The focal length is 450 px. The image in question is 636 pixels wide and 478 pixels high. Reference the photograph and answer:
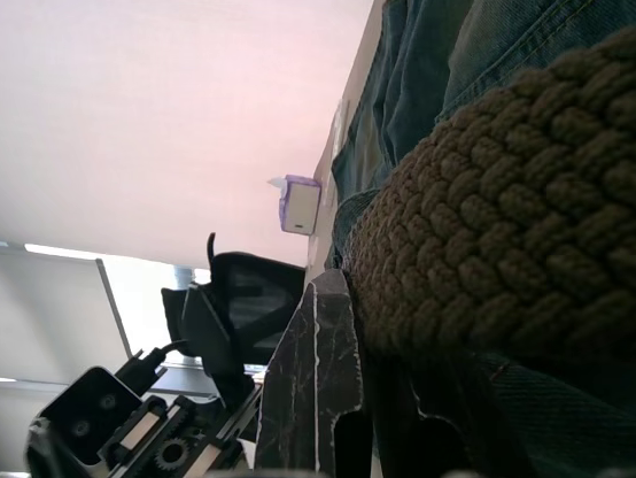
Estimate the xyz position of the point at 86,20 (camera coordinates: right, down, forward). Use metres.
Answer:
(-0.458, -0.433, 0.887)

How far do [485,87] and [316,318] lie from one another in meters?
0.18

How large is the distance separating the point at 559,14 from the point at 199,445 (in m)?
0.24

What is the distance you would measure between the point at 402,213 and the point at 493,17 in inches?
6.99

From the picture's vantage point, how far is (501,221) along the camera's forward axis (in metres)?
0.06

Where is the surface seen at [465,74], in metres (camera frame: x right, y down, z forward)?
(0.076, -0.085, 0.228)

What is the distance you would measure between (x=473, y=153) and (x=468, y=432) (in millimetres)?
37

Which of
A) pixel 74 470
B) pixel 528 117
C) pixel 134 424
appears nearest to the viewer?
pixel 528 117

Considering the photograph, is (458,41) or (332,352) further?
(458,41)

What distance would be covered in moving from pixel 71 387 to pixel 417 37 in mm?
306

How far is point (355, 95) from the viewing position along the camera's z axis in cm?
63.4

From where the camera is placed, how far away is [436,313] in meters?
0.06

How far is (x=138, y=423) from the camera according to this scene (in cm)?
22.2

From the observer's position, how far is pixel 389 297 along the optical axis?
6.6cm

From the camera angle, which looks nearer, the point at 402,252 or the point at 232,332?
the point at 402,252

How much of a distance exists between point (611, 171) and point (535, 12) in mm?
154

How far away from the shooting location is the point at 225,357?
0.788ft

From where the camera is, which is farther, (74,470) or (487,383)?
(74,470)

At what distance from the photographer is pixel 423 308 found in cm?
6.0

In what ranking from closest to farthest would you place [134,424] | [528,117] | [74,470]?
[528,117] < [74,470] < [134,424]

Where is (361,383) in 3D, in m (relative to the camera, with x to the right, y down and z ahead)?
(0.006, 0.019, 0.060)

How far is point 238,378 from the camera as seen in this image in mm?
238

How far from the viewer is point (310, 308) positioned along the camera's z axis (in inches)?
2.99
